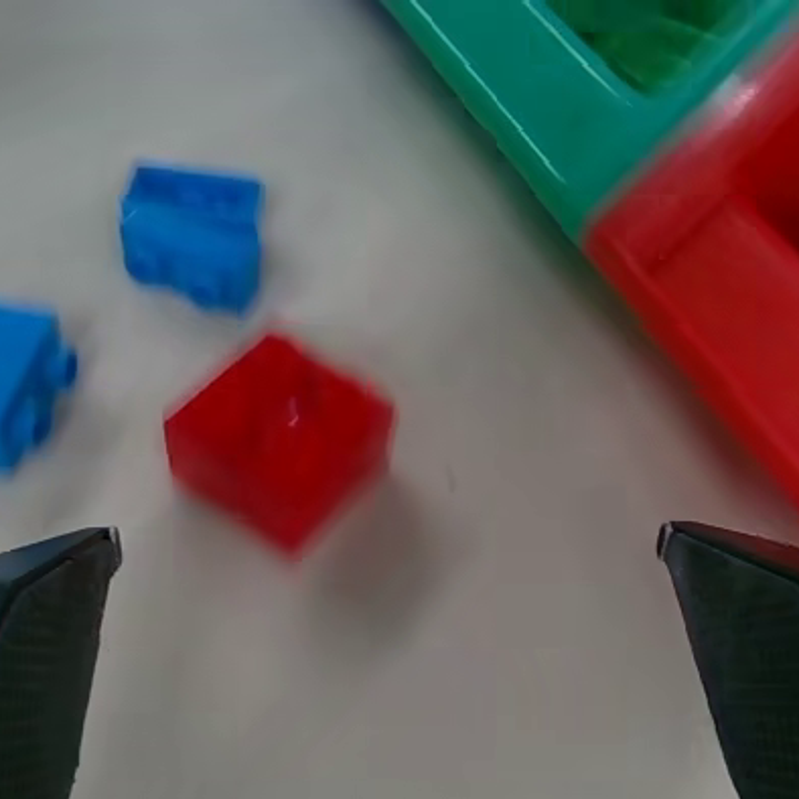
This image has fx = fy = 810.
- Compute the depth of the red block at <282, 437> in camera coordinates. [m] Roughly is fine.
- ~0.14 metres
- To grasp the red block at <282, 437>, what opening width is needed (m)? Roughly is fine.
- ~0.03 metres
